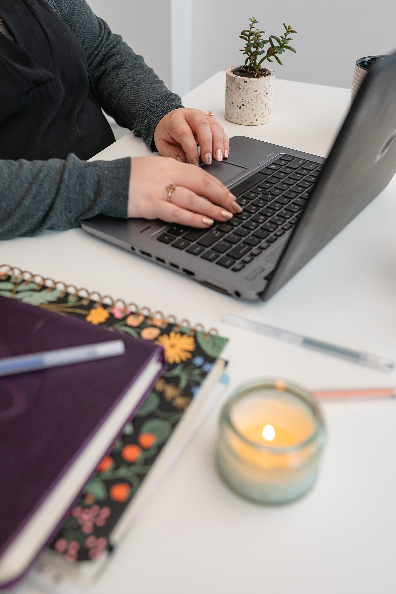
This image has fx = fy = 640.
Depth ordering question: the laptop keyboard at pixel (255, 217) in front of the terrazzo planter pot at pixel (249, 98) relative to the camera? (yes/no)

yes

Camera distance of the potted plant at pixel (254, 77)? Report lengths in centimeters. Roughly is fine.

96 cm

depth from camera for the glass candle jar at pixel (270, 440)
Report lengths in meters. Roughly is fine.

0.51 m

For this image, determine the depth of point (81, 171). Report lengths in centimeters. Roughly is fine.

74 cm

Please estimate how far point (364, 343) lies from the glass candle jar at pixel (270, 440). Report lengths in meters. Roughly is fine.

0.17 m

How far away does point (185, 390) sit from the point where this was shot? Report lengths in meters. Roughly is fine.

0.55 m

